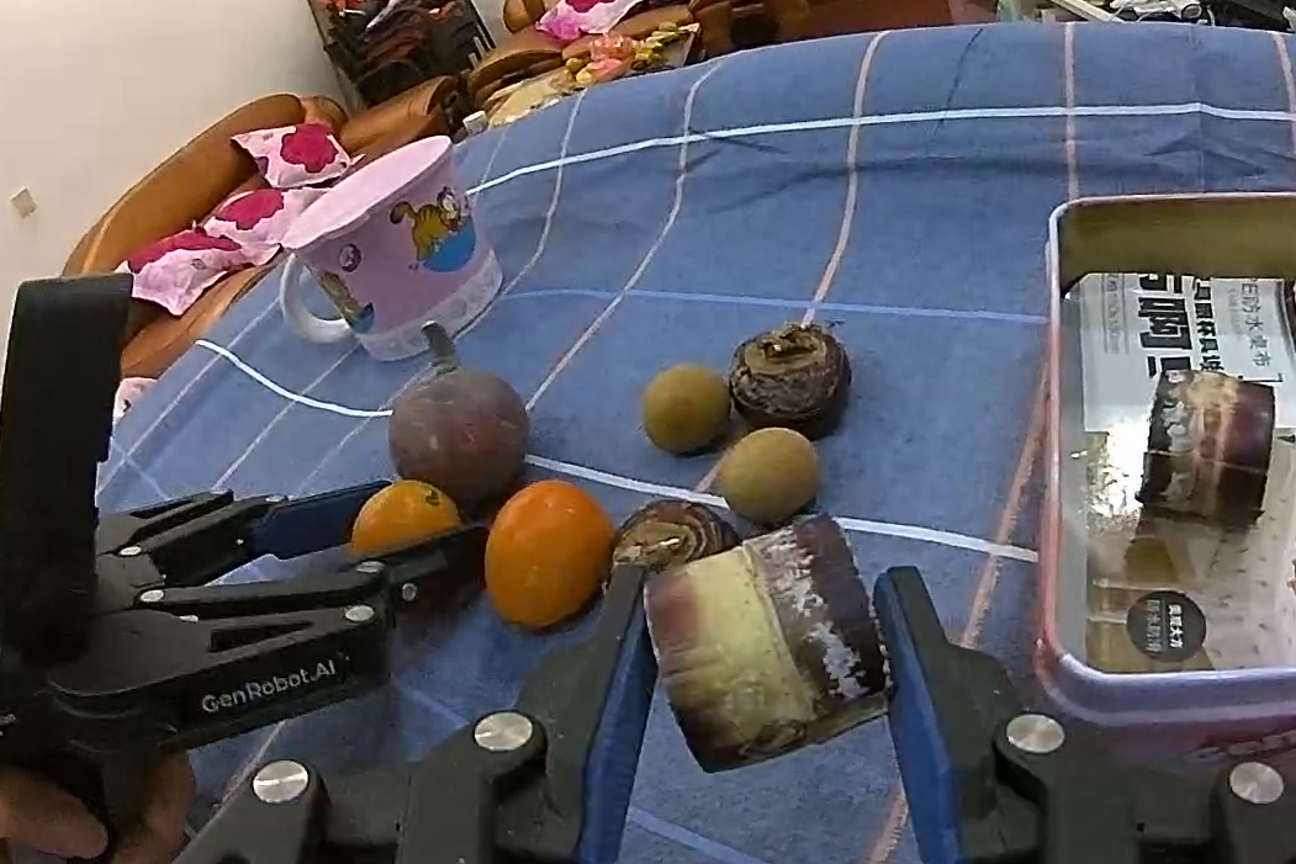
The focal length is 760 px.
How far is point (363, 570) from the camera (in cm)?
17.4
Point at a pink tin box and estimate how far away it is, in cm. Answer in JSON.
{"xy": [1215, 709], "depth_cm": 9.6}
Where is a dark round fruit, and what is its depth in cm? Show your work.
Pixel: (789, 375)
Endpoints: (733, 365), (849, 388)
Apparent size = √((849 - 733)² + (388 - 365)²) = 118 px
Actual size ≈ 3.6 cm
Distance from the camera = focal length × actual size / apparent size = 760 × 3.6 / 118 = 23.2 cm
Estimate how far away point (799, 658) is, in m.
0.096
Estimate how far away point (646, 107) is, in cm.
36.7
